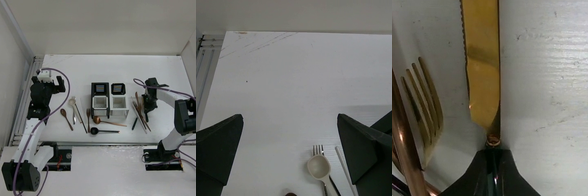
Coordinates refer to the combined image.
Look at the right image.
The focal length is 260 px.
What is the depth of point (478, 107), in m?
0.121
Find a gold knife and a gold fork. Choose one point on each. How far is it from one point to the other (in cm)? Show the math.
Gold knife: pixel (479, 43), depth ≈ 10.1 cm
Gold fork: pixel (425, 105), depth ≈ 12.3 cm
Difference in the image plane ≈ 3.6 cm
Depth difference = 12.3 − 10.1 = 2.2 cm
Distance = √(difference in the image plane² + depth difference²) = √(3.6² + 2.2²) = 4.2 cm
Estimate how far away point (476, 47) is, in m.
0.102
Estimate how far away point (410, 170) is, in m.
0.134
